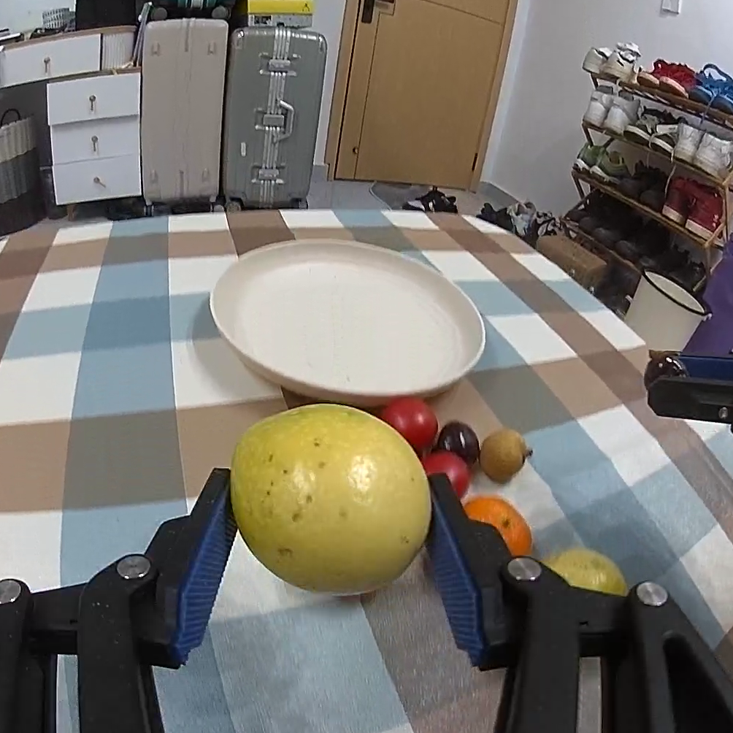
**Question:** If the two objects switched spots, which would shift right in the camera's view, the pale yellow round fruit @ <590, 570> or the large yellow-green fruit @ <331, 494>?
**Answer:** the large yellow-green fruit

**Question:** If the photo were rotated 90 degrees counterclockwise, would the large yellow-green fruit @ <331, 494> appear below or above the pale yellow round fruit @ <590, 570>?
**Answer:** below

